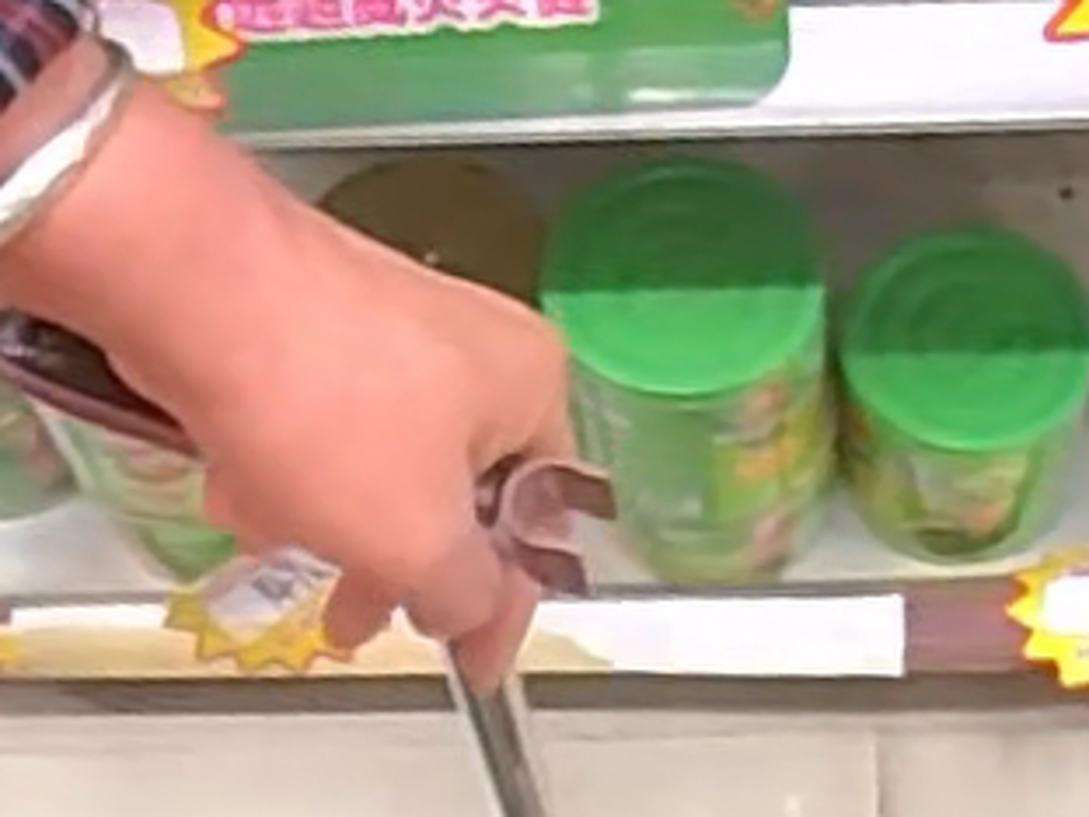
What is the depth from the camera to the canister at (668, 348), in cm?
110.7
